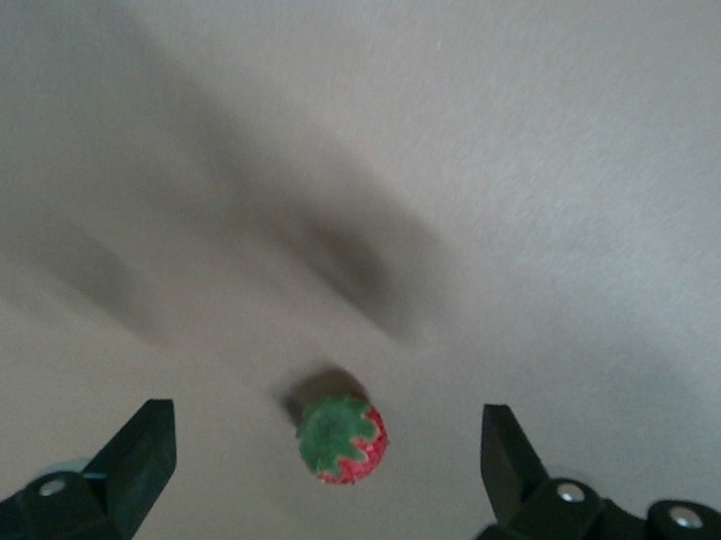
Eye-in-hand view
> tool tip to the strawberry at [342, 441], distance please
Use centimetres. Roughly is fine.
2 centimetres.
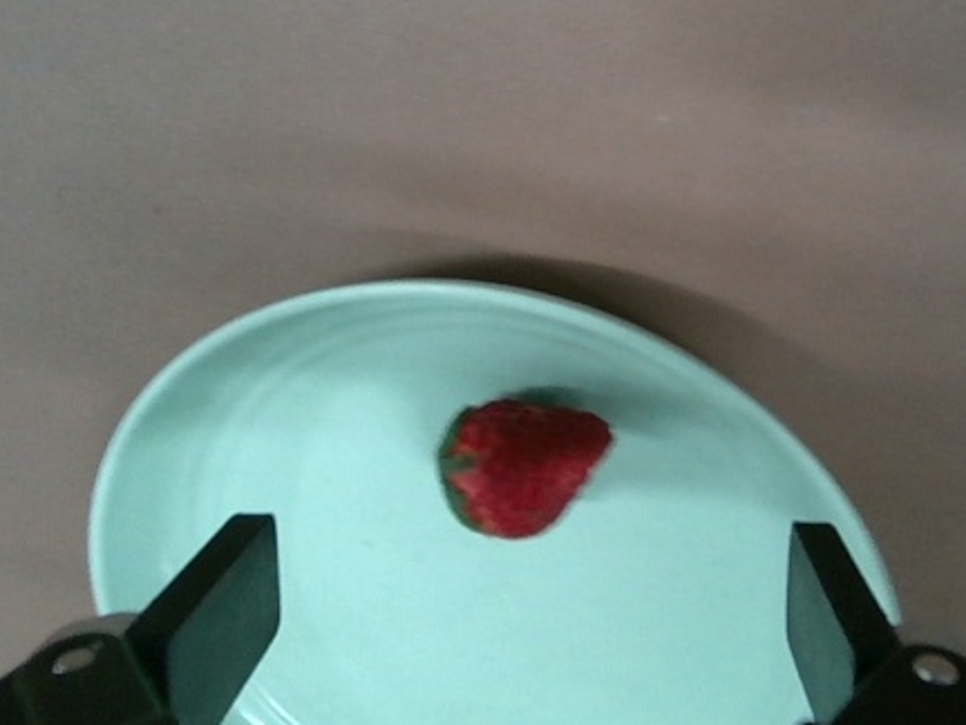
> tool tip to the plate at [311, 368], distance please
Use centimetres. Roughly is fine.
8 centimetres.
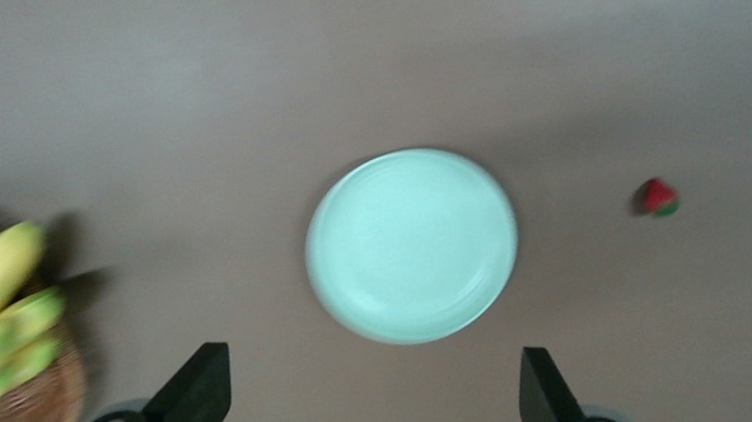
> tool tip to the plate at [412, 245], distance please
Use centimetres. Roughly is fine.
34 centimetres.
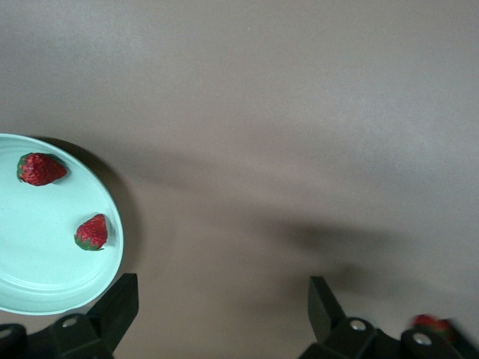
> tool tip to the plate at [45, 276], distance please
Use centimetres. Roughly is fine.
26 centimetres.
